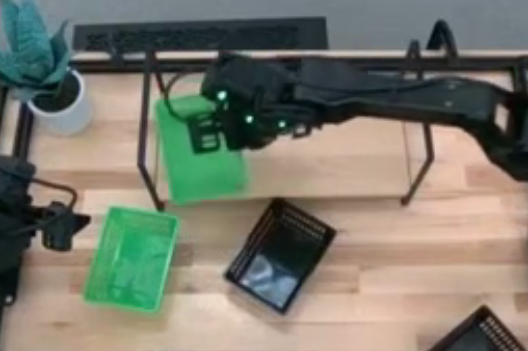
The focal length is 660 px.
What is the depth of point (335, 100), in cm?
74.6
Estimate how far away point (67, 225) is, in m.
0.80
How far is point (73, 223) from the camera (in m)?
0.81
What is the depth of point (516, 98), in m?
0.76
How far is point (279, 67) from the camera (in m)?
0.80
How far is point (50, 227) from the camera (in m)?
0.81
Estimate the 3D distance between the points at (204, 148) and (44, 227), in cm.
22.4
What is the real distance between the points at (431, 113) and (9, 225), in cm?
48.0
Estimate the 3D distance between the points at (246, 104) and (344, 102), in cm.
12.7
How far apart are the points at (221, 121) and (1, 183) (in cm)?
29.3
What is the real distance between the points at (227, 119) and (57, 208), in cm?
25.4
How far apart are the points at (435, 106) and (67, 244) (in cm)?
46.3
